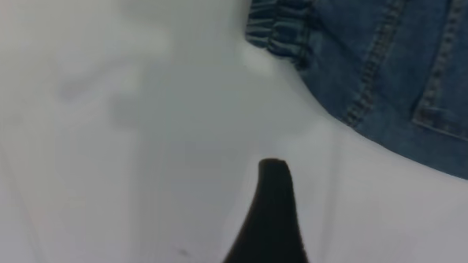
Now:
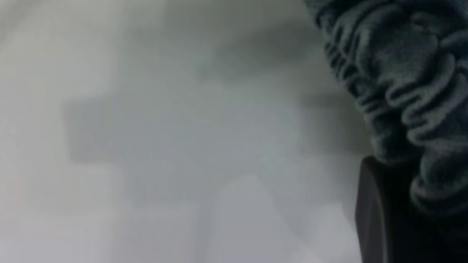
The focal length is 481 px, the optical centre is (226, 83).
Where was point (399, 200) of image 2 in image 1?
on the gripper
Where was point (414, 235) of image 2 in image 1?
on the gripper
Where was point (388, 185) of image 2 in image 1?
on the gripper
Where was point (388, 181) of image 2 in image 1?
on the gripper
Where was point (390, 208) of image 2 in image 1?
on the gripper
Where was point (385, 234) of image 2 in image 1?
on the gripper
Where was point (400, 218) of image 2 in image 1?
on the gripper
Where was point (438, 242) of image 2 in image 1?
on the gripper
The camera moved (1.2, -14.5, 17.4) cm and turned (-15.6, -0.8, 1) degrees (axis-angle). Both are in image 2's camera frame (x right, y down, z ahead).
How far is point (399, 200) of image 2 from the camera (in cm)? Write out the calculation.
Match in image 1: it moves with the camera, so can't triangulate
Depth ≈ 10.5 cm
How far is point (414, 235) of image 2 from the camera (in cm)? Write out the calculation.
Match in image 1: it moves with the camera, so can't triangulate
Depth ≈ 9.2 cm
